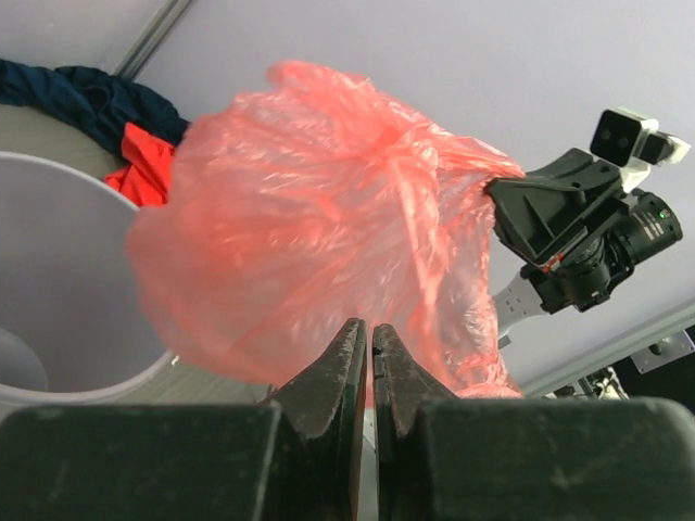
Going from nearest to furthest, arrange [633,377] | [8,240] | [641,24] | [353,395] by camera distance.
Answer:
[353,395]
[8,240]
[641,24]
[633,377]

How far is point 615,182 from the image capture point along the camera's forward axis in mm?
362

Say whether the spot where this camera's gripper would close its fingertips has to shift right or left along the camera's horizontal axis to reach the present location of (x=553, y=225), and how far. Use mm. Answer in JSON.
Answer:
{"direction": "right", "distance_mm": 160}

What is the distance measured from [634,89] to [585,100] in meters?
0.072

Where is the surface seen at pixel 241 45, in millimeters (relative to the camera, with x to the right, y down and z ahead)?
(-207, -424, 935)

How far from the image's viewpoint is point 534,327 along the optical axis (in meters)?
0.864

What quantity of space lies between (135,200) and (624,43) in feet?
2.828

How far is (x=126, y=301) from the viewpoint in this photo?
53.6 cm

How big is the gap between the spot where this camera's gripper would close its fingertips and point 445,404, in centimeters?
11.5

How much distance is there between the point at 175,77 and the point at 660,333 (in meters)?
1.063

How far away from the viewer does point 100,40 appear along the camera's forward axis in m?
0.927

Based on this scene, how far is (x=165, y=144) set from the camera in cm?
93.0

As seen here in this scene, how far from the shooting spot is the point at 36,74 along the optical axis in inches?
32.86

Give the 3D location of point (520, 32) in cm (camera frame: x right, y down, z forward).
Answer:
(28.4, -37.4, 75.0)

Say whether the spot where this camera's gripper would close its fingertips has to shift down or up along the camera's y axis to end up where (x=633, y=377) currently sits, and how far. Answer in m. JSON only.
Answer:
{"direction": "down", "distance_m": 0.219}

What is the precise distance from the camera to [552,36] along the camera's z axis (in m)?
0.735

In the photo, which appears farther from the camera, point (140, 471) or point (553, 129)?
point (553, 129)

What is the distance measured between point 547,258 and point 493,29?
0.560 meters

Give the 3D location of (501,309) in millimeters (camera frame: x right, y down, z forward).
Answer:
(198, 64, 593)

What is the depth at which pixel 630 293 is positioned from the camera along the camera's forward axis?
30.98 inches

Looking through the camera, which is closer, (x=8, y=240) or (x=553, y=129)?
(x=8, y=240)

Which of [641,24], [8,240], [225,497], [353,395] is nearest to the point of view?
[225,497]

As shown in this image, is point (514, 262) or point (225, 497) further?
point (514, 262)

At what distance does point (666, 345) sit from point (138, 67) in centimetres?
122.3

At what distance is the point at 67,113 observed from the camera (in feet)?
2.871

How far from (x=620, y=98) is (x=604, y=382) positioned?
0.550 meters

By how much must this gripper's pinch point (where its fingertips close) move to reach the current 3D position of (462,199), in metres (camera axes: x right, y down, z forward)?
(0.076, -0.062, 0.181)
